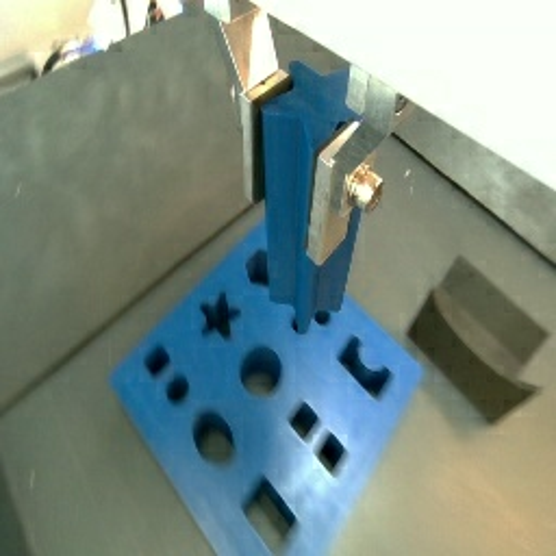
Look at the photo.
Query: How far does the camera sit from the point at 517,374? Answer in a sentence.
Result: The point at 517,374 appears at a camera distance of 41.8 centimetres.
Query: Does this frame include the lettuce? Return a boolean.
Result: false
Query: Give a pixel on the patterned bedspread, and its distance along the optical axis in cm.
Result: I can't tell, because I don't see any patterned bedspread.
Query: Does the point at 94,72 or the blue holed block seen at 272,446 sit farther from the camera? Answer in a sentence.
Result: In terms of distance to the camera, between the point at 94,72 and the blue holed block seen at 272,446 the larger belongs to the point at 94,72.
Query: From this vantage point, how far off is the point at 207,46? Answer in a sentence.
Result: In this image, the depth of the point at 207,46 is roughly 45.7 centimetres.
